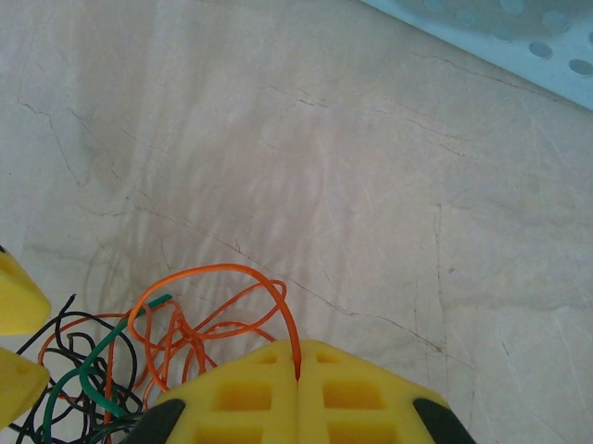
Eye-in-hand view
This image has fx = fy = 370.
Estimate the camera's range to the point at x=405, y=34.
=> It's about 0.170 m away.
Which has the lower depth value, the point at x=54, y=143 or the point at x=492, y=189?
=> The point at x=492, y=189 is closest.
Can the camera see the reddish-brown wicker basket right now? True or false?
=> false
